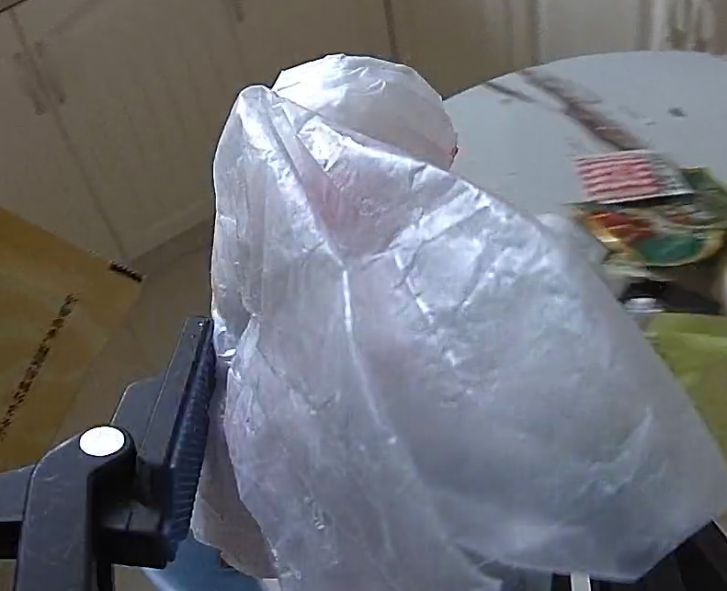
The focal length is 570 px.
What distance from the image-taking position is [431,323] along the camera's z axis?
0.262 ft

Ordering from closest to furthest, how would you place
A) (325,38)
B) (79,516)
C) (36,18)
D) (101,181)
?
(79,516), (36,18), (101,181), (325,38)

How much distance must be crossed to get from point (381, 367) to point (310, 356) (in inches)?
0.55

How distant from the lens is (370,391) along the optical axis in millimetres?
79

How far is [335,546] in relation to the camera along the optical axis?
8.1 cm

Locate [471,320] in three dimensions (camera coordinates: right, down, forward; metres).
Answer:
(0.015, 0.004, 0.078)

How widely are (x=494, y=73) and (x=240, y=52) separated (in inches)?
22.31

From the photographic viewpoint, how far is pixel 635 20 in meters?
0.791

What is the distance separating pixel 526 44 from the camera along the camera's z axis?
1.025m

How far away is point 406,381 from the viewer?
7.8 cm

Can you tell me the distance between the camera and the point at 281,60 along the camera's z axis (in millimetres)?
1212

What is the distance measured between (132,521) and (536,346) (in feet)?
0.194

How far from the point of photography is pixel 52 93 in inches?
36.51

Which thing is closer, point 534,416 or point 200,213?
point 534,416

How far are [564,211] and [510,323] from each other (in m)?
0.253

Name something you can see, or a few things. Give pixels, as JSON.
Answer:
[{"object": "green packet", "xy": [725, 397]}, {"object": "blue bin", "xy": [201, 585]}, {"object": "crumpled clear plastic bag", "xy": [422, 333]}]

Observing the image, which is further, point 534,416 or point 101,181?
point 101,181

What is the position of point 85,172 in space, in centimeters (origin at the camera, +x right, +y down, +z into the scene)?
(-58.6, -24.7, 107.2)
